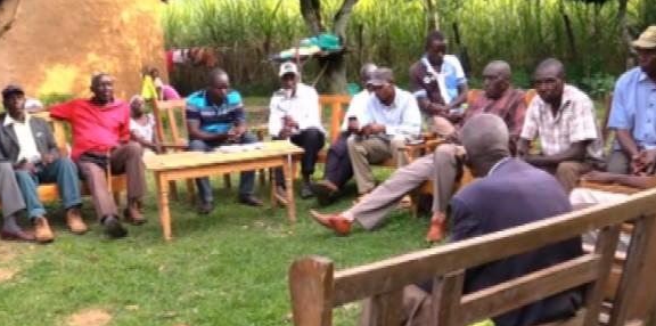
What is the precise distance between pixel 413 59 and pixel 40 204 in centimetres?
1075

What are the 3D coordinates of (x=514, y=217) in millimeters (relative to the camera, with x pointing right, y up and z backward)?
(651, -190, -2866)

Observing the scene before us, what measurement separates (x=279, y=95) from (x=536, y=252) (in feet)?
17.7

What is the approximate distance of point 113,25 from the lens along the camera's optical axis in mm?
14142

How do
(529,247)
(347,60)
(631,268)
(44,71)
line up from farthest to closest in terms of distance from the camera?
(347,60) > (44,71) > (631,268) > (529,247)

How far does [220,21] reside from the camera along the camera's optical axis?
18.3 metres

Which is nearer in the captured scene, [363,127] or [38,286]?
[38,286]

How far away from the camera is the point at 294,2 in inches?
720

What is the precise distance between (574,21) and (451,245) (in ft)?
46.2

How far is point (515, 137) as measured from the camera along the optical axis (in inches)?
243

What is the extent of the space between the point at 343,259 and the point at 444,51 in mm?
2987

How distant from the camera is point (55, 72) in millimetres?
13477

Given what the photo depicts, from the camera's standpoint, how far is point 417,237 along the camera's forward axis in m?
6.17

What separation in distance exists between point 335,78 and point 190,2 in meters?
6.48

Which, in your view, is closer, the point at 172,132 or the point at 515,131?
the point at 515,131

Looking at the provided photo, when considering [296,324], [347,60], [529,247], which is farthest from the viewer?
[347,60]

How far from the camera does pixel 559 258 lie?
2.96 meters

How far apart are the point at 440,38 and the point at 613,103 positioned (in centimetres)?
256

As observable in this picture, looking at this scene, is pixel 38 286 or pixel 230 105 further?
pixel 230 105

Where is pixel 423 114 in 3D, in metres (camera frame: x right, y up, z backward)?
(0.96, 0.49, -8.25)

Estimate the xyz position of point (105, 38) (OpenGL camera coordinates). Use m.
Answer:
(-3.83, 2.14, -14.05)

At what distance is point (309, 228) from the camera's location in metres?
6.71

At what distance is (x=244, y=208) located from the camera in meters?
7.59
